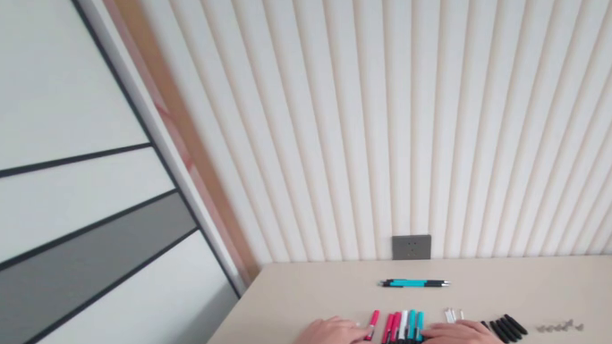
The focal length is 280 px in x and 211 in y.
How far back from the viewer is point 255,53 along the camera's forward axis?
49.9 cm

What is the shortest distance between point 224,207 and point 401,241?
0.369 metres

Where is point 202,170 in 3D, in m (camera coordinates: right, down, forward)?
(-0.172, 0.003, 0.614)

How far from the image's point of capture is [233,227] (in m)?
0.655

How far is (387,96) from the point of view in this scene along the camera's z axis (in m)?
0.472

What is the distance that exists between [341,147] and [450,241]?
13.97 inches

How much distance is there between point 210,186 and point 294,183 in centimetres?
15.5

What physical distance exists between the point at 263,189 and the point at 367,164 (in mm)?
208

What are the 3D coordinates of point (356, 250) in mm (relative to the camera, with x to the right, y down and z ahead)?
(104, 232, 615)

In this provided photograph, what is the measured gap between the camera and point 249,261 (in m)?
0.702

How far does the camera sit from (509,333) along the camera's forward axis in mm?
311

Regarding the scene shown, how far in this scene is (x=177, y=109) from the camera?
0.566 m

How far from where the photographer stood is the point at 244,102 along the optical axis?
536mm

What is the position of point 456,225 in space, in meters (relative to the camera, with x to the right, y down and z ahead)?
(0.311, 0.144, 0.532)

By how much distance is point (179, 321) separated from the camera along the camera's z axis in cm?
53.4

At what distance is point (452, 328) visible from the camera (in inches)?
12.82

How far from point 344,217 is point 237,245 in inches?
9.97
